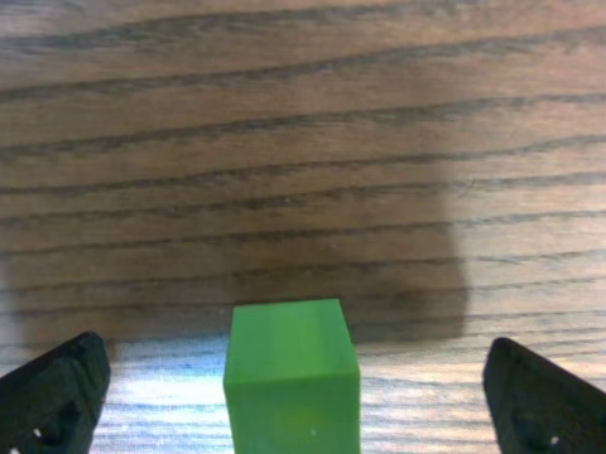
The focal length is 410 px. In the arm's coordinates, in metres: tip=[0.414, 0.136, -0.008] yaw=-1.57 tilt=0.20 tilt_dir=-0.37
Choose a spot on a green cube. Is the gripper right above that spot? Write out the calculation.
Green cube: at (291, 384)
Going straight down, the gripper lands at: (294, 358)
Gap right in the picture ≈ -0.002 m
Gap up in the picture ≈ 0.009 m (as if seen from straight overhead; perspective puts the point's pixel below the landing spot)
Picture right, in the arm's axes = (cos(yaw), sin(yaw)) = (cos(-1.57), sin(-1.57)) = (0.001, -1.000)
Picture up, in the arm's axes = (-sin(yaw), cos(yaw)) = (1.000, 0.001)
Move = gap right · picture right + gap up · picture up = -0.002 · (0.001, -1.000) + 0.009 · (1.000, 0.001) = (0.009, 0.002) m
New position = tip + move = (0.414, 0.136) + (0.009, 0.002) = (0.423, 0.138) m
Distance to move = √(0.009² + 0.002²) = 0.009 m
Lined up (within 0.02 m)? 0.009 < 0.02, so yes
